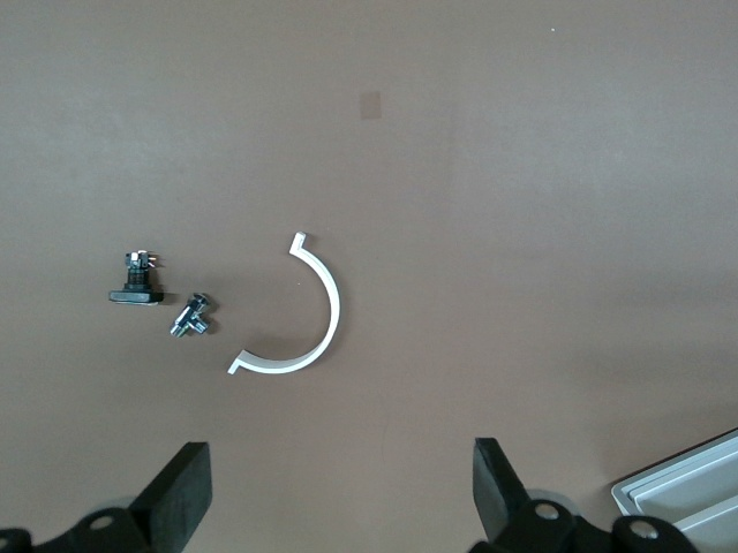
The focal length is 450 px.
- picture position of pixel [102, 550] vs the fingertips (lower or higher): lower
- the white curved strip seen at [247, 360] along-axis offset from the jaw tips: 0.379 m
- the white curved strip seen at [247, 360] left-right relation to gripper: left
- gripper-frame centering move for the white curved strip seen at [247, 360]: left by 0.144 m, down by 0.068 m
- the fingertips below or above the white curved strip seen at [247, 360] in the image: below
